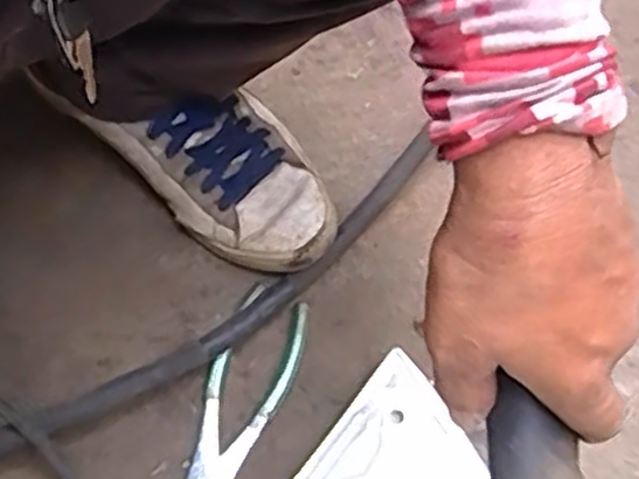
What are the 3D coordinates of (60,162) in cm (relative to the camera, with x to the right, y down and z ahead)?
(-20.3, -5.9, 64.9)

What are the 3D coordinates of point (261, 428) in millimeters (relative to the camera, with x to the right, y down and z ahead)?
(-41, 132, 569)

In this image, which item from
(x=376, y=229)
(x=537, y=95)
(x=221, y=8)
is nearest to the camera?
(x=537, y=95)

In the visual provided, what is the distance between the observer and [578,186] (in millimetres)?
260

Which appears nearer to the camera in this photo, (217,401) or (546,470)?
(546,470)

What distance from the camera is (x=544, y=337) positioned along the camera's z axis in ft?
0.931

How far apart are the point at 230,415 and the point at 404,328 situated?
143mm

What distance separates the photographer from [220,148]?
58.4 centimetres

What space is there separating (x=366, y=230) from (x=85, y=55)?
284 mm

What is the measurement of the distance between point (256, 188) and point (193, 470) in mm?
202

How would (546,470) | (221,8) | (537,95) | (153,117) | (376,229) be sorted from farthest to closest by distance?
(376,229) > (153,117) > (221,8) > (546,470) > (537,95)

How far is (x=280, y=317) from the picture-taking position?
60.3 centimetres

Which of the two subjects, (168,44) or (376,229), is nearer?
(168,44)

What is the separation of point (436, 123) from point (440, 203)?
1.233ft

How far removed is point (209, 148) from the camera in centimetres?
57.9

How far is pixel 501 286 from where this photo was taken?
27.2 centimetres

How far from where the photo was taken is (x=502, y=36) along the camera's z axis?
241mm

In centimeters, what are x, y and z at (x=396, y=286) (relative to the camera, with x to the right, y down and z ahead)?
(5.8, 3.6, 62.2)

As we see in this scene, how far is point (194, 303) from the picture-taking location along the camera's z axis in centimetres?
60.1

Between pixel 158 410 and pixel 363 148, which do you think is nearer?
pixel 158 410

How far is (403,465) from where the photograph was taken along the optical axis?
53.8 cm

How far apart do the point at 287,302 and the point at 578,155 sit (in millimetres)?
359

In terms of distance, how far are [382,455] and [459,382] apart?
10.17 inches
